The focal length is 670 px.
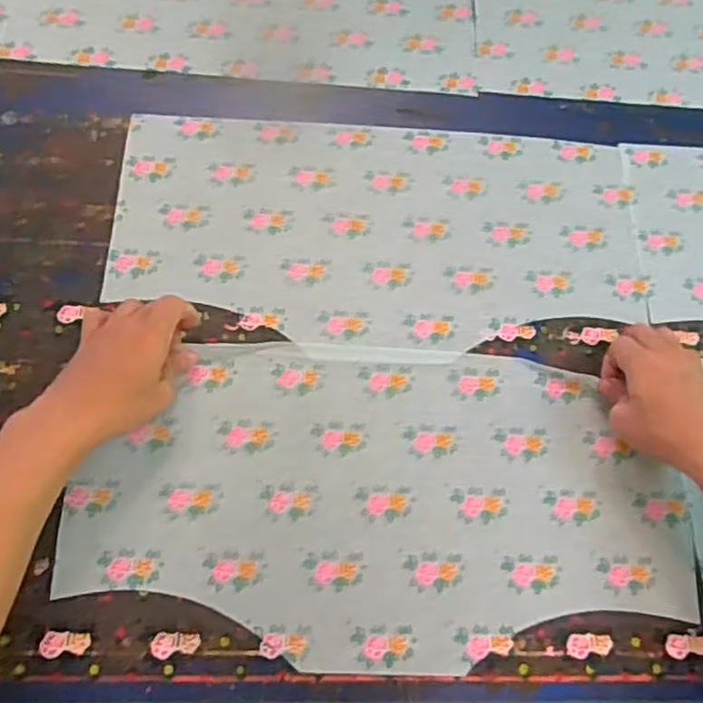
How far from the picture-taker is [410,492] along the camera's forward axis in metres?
0.541

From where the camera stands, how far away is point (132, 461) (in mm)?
547

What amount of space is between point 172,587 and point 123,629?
0.138ft

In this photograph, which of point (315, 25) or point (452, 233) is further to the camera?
point (315, 25)

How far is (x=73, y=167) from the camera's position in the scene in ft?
2.094

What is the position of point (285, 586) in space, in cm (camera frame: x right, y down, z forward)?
(-4.8, 17.5, 51.6)

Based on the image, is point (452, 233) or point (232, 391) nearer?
point (232, 391)

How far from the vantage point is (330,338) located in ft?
1.918

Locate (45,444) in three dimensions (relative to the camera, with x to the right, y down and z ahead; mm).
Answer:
(-199, 60, 455)

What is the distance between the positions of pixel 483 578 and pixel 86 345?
35.2 centimetres

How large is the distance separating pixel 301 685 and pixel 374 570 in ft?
0.301

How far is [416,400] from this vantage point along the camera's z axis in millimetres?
571

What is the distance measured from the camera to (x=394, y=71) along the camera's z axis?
27.44 inches

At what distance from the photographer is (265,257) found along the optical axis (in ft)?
1.998

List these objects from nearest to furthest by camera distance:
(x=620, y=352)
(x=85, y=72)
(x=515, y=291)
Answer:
(x=620, y=352)
(x=515, y=291)
(x=85, y=72)

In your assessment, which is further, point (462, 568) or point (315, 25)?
point (315, 25)

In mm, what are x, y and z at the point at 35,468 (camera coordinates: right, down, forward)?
(-200, 74, 445)

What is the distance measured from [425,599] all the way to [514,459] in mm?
131

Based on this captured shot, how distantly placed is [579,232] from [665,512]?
10.43 inches

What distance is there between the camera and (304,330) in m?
0.586

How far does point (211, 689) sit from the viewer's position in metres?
0.491

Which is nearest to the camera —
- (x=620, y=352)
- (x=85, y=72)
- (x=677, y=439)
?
(x=677, y=439)

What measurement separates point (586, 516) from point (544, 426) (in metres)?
0.078
